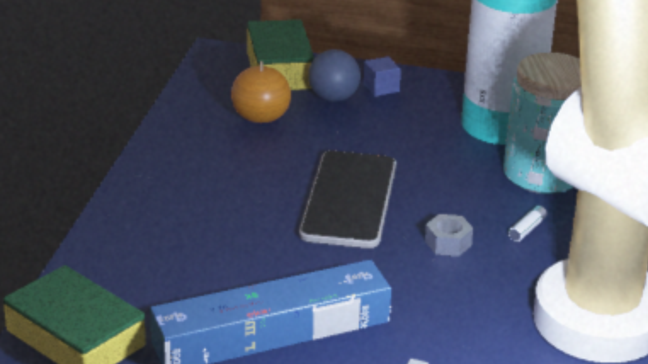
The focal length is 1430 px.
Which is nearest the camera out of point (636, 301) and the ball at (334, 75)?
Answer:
point (636, 301)
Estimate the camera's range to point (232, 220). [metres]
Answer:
1.38
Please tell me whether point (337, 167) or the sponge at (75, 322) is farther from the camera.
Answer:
point (337, 167)
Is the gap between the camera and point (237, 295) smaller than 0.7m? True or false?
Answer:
false
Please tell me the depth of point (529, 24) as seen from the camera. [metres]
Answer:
1.44
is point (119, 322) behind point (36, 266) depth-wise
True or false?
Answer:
false
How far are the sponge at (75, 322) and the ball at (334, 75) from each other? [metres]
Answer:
0.47
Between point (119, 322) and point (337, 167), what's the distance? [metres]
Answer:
0.34
